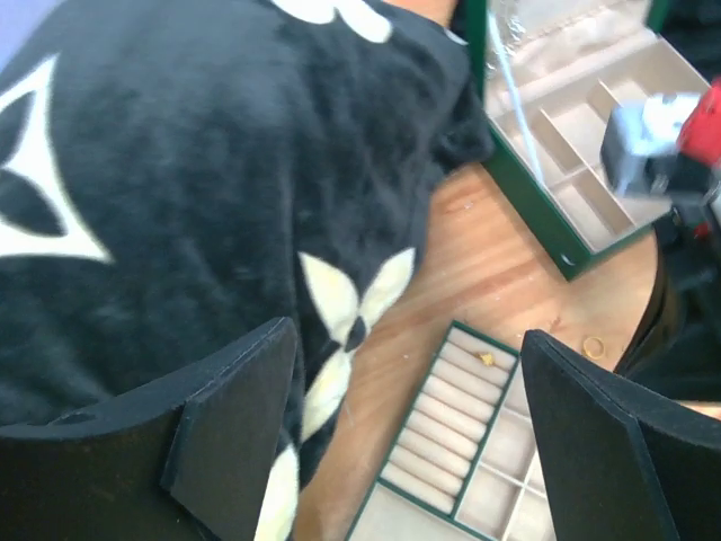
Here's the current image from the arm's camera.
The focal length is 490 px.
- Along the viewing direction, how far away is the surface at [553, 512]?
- 110 millimeters
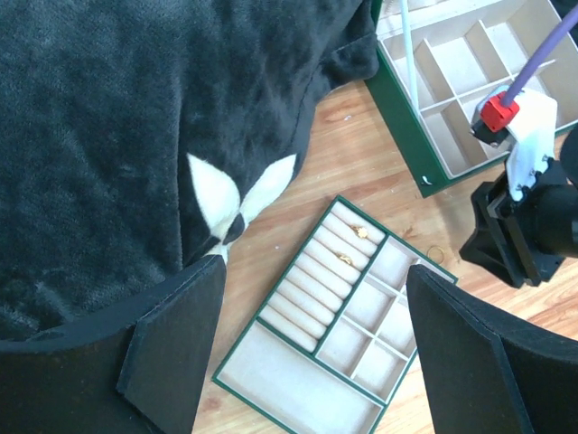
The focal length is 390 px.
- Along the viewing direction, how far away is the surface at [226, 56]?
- 254 millimeters
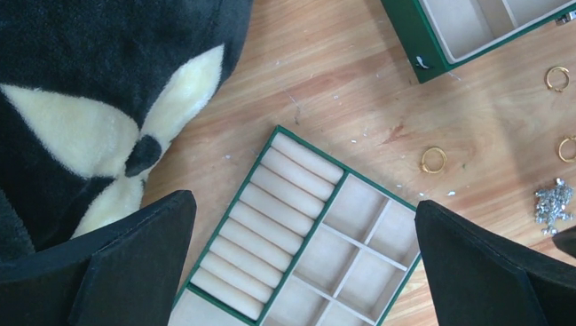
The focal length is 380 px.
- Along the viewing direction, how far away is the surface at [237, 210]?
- 311 millimeters
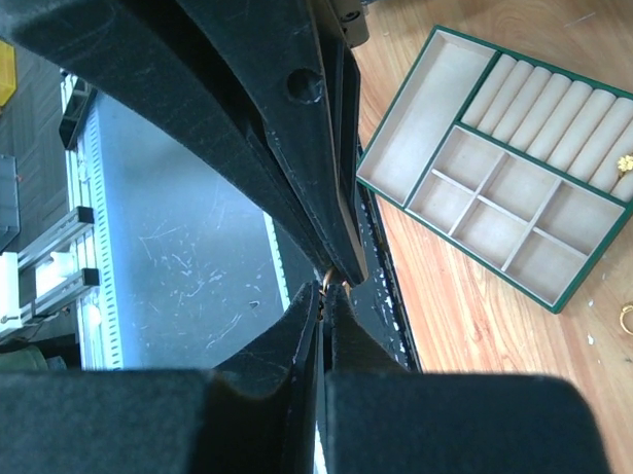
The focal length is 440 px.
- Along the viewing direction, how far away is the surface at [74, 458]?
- 31 millimeters
